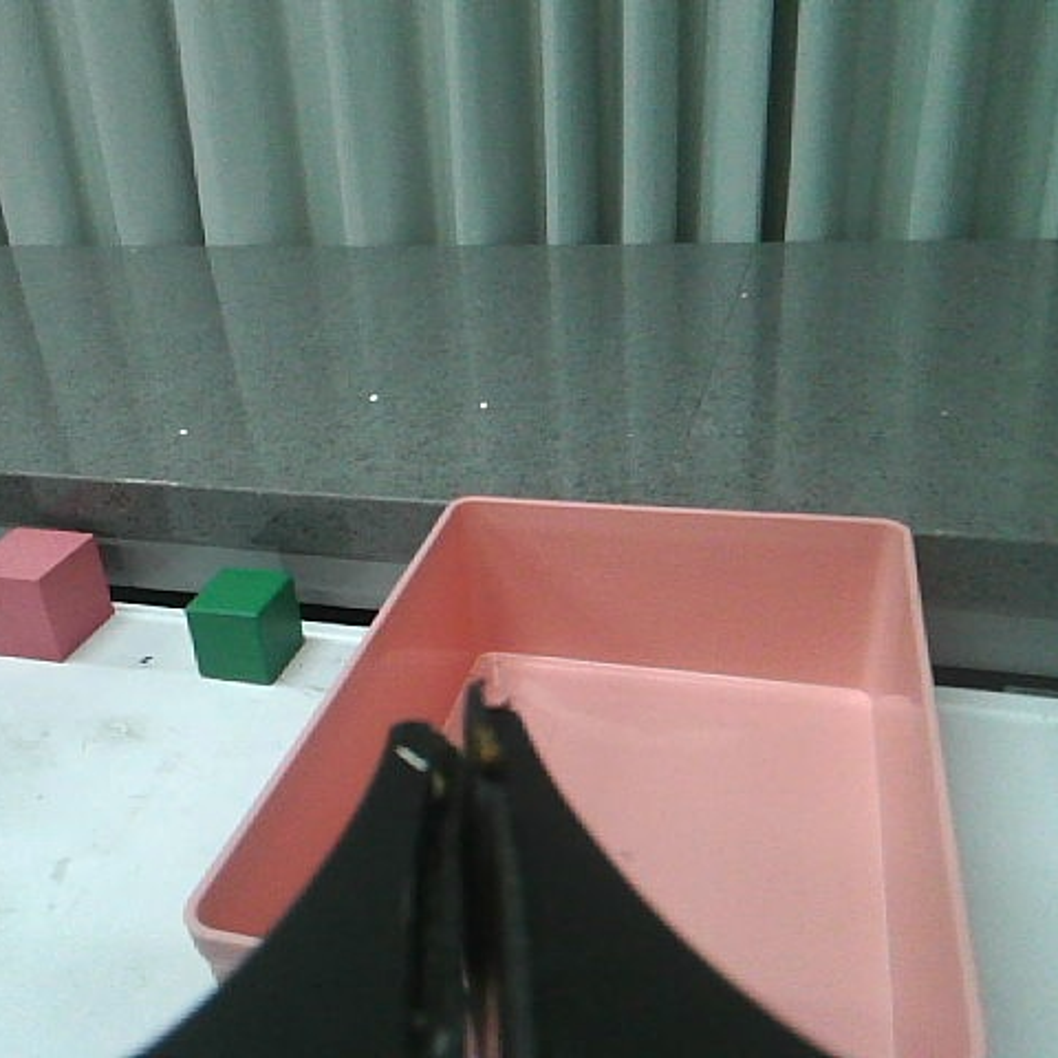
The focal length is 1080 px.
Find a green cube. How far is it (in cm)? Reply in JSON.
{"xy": [247, 627], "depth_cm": 62.6}
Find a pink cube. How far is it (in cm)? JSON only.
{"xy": [36, 585], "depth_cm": 66.1}
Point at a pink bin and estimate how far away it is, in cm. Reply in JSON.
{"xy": [713, 671], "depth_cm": 60.6}
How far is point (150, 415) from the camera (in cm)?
80.0
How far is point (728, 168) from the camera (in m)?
1.110
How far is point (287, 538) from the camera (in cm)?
67.7
